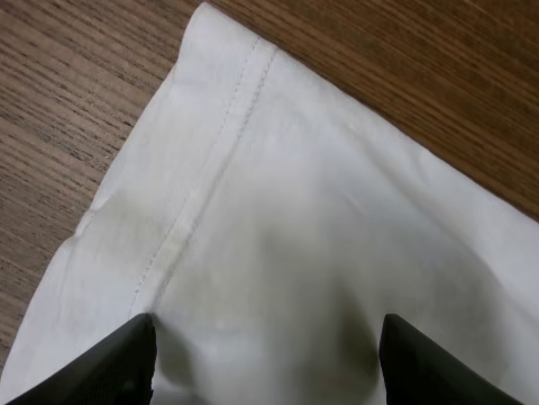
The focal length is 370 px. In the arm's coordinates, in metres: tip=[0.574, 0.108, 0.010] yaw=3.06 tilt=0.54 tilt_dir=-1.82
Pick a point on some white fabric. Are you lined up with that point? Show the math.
White fabric: pixel (279, 225)
Spot straight below the gripper: (263, 319)
Gap right in the picture: about 0.005 m
Gap up in the picture: about 0.028 m
Picture right, in the arm's axes = (cos(yaw), sin(yaw)) = (cos(3.06), sin(3.06)) = (-0.997, 0.082)
Picture up, in the arm's axes = (-sin(yaw), cos(yaw)) = (-0.082, -0.997)
Move = gap right * picture right + gap up * picture up = 0.005 * (-0.997, 0.082) + 0.028 * (-0.082, -0.997) = (-0.007, -0.028) m
New position = tip + move = (0.574, 0.108) + (-0.007, -0.028) = (0.567, 0.080) m
Distance to move = sqrt((-0.007)^2 + (-0.028)^2) = 0.029 m
Lined up (within 0.02 m)? 0.029 >= 0.02, so no
